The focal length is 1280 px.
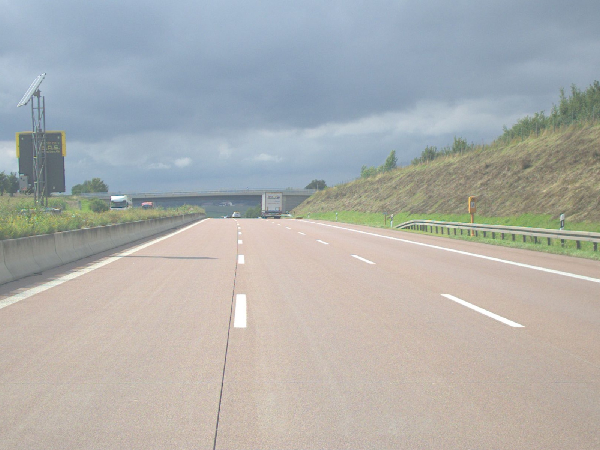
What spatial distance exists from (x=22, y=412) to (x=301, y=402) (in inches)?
82.2

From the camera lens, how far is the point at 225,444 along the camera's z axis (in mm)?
8135

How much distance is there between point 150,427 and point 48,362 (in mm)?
3760

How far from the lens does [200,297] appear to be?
2074 centimetres

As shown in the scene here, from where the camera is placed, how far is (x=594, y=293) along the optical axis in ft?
72.7

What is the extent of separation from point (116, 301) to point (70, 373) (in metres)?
8.21

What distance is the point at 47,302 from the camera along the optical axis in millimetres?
19599

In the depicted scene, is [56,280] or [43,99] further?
[43,99]

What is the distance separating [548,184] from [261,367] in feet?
226

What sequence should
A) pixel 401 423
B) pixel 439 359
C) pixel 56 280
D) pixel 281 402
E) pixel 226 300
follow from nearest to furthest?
pixel 401 423 < pixel 281 402 < pixel 439 359 < pixel 226 300 < pixel 56 280

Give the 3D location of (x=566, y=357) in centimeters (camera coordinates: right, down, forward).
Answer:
(266, 131, 1285)

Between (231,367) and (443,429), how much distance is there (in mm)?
3566

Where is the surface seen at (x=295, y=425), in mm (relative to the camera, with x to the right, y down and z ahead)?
(-29, 1371, 8845)

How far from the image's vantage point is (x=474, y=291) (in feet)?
73.8

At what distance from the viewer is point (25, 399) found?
9.99m

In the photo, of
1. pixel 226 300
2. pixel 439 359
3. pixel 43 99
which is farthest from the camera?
pixel 43 99

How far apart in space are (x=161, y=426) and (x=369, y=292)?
13593 millimetres

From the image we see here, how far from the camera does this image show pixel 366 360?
12.6m

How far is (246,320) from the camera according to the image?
16.7 meters

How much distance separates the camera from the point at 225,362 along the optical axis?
1229 cm

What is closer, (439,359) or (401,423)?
(401,423)

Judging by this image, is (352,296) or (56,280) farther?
(56,280)

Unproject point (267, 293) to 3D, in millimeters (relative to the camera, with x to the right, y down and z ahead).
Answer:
(-536, 1148, 21582)
